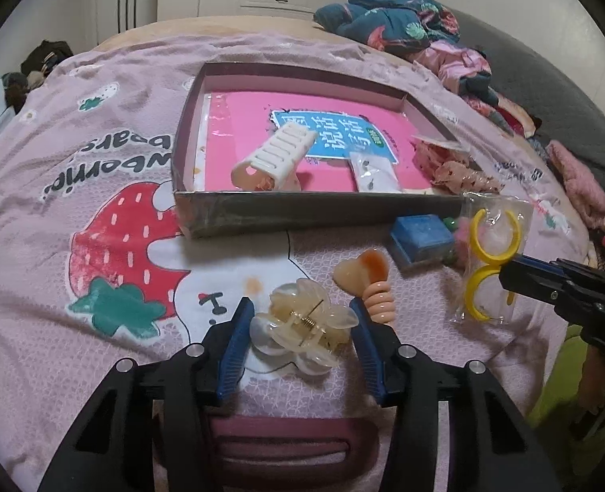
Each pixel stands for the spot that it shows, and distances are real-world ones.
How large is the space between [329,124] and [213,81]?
151 mm

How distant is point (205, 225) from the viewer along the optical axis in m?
0.13

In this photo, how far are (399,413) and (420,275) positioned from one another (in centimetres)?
12.0

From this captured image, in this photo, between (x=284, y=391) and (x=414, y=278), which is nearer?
(x=284, y=391)

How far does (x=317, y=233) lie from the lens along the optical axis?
6.29 inches

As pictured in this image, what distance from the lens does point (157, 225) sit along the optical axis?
13.9cm

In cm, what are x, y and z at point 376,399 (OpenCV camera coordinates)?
(2.4, 4.9, 6.6)

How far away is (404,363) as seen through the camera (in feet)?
0.23

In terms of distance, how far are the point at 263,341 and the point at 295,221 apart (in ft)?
0.24

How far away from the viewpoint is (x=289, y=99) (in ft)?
0.86

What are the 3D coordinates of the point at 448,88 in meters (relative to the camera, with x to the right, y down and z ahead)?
(0.570, -0.610, 0.683)

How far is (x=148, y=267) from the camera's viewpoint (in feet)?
0.41

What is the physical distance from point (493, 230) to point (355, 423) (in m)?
0.13

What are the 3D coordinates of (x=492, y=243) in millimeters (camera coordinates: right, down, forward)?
(114, -1, 116)

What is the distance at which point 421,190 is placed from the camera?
0.718ft

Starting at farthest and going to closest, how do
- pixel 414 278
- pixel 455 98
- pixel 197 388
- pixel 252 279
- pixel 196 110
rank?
pixel 455 98, pixel 196 110, pixel 414 278, pixel 252 279, pixel 197 388

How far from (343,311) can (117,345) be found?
0.11 m

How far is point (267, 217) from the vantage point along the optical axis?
13.8 centimetres

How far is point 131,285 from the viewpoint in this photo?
0.11 metres

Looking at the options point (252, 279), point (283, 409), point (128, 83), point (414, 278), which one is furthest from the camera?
point (128, 83)

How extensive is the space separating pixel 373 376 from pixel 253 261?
0.302 ft

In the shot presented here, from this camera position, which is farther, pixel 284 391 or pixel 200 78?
pixel 200 78

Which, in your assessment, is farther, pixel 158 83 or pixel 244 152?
pixel 158 83
